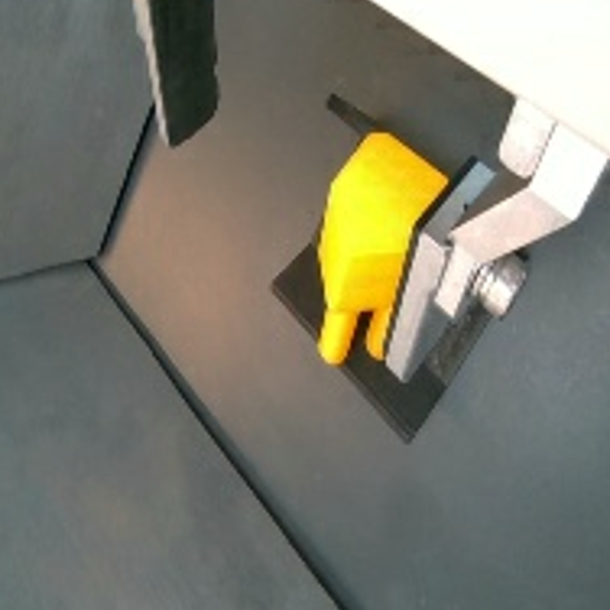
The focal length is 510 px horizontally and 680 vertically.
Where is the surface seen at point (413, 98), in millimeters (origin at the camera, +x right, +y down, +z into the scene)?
(70, -101, 338)

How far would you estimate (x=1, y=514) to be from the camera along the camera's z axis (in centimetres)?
37.8

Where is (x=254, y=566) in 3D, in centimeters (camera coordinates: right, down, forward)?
(-3.8, 14.9, 37.9)

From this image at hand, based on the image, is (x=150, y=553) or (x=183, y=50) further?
(x=150, y=553)

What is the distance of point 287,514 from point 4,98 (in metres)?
0.342

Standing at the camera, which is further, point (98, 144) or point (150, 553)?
point (98, 144)

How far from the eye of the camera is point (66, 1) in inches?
14.91

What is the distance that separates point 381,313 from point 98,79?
0.904ft

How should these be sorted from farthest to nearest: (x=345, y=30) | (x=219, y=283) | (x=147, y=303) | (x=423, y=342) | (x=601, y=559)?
(x=147, y=303) → (x=219, y=283) → (x=345, y=30) → (x=601, y=559) → (x=423, y=342)

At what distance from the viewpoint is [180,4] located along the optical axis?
5.49 inches

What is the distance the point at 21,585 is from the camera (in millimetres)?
360

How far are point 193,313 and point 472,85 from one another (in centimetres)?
24.8

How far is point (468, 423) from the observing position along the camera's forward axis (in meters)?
0.336

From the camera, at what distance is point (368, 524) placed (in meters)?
0.371

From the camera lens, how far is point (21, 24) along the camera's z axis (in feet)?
1.241

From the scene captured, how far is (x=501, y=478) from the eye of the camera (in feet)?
1.082

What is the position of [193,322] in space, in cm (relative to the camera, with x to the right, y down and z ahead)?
(-9.6, 1.1, 42.7)

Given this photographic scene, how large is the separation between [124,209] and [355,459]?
10.39 inches

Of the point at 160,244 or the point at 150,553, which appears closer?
the point at 150,553

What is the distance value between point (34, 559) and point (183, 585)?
0.117 metres

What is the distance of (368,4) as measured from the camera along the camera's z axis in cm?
34.6

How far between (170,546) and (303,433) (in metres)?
0.122

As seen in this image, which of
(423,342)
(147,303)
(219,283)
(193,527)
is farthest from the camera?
(147,303)
